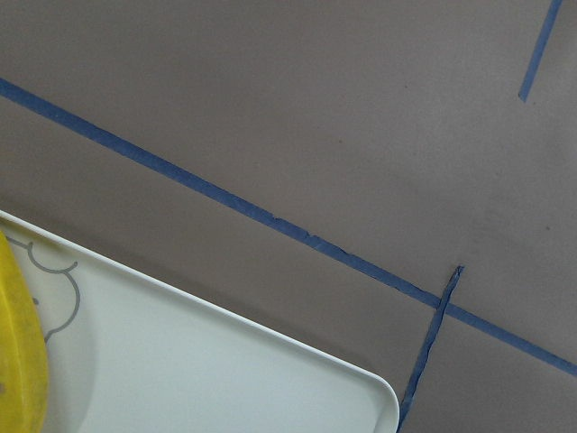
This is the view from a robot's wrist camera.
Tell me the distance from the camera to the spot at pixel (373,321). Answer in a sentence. It's about 0.339 m away.
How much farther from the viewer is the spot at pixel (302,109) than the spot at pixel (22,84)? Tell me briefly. Around 0.055 m, I think.
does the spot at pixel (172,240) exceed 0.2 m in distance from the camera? Yes.
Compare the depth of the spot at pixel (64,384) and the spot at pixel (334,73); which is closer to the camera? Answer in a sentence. The closer one is the spot at pixel (64,384).
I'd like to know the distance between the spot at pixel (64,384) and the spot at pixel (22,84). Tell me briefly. Straight line: 0.197 m.
